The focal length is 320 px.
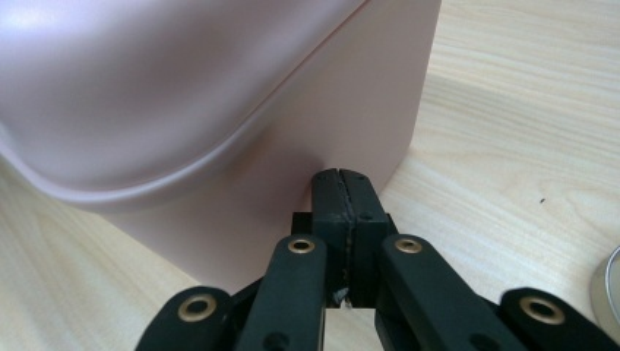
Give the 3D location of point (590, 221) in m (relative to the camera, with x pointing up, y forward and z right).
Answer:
(-0.025, 0.166, 0.148)

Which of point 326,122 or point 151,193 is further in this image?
point 326,122

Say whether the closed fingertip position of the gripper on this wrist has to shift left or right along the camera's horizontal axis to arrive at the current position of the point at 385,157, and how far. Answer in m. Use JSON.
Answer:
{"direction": "right", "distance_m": 0.033}

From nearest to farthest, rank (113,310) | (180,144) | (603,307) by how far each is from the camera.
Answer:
(180,144)
(603,307)
(113,310)

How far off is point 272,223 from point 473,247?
12.3cm

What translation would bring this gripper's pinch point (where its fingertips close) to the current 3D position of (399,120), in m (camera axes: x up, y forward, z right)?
(0.035, 0.054, 0.039)

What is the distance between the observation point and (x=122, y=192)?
0.07m

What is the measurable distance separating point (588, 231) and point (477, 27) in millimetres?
200

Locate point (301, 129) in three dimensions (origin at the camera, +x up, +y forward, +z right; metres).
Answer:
(0.012, 0.083, -0.002)

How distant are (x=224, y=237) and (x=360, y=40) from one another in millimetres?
64

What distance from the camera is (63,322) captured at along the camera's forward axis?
16.9 centimetres

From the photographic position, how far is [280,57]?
2.57 inches

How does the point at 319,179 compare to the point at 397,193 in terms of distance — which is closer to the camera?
the point at 319,179

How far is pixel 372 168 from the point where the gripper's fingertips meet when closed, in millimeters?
58

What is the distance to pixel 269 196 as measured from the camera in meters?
0.09

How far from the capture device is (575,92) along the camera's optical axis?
0.727 feet

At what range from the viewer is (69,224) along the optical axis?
0.20m

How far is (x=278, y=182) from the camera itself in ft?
0.28

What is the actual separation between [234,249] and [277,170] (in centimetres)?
2.8

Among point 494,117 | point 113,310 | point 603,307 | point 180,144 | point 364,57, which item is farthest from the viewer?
point 494,117

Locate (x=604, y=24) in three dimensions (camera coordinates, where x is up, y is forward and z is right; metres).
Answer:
(0.124, 0.261, 0.243)

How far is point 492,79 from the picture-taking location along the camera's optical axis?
24.0 centimetres

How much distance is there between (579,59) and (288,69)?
11.03 inches

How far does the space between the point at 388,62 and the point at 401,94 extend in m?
0.04

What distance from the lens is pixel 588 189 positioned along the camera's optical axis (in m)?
0.18

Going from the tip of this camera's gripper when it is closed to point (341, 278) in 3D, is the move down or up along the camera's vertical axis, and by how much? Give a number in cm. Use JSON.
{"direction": "down", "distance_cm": 2.0}
